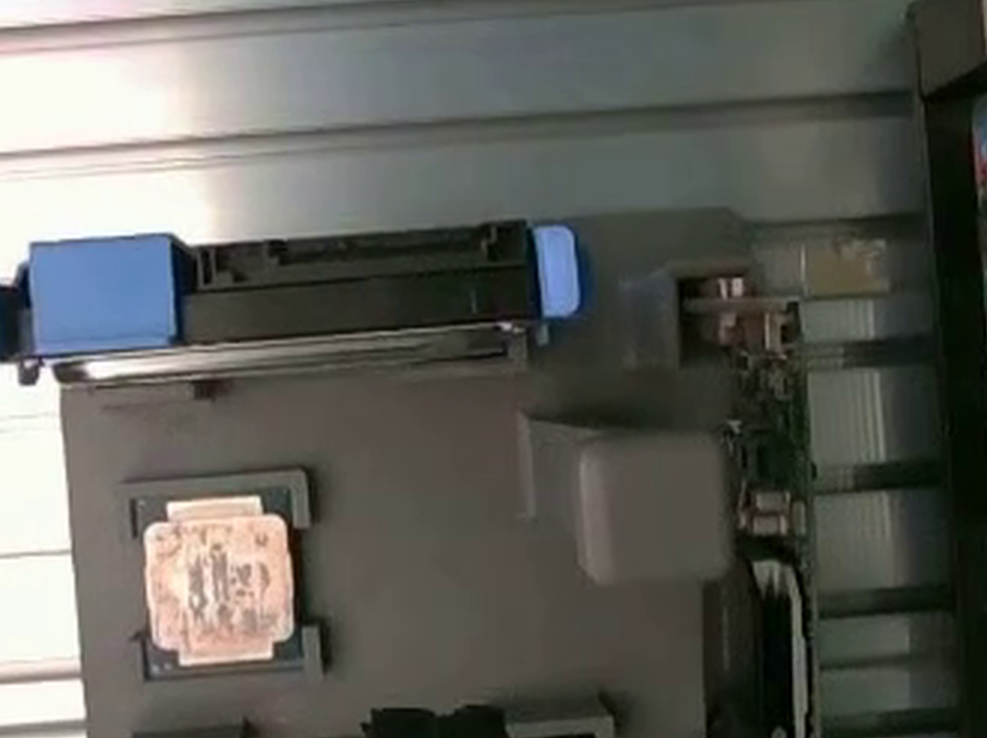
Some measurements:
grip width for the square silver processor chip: 44 millimeters.
